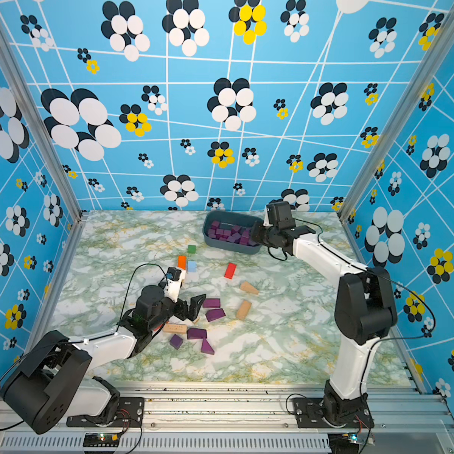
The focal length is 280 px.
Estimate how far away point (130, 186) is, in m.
1.172
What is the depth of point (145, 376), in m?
0.820
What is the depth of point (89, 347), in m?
0.504
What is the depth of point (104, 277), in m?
1.028
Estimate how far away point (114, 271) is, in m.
1.048
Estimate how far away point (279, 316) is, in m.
0.929
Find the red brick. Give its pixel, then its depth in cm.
(230, 268), 104.9 cm
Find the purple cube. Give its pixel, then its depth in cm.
(176, 342), 86.3 cm
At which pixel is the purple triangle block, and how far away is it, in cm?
(206, 348), 84.5 cm
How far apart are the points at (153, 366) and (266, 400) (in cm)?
33.6
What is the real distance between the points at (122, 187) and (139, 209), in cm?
12.9
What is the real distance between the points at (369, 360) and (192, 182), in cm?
84.0
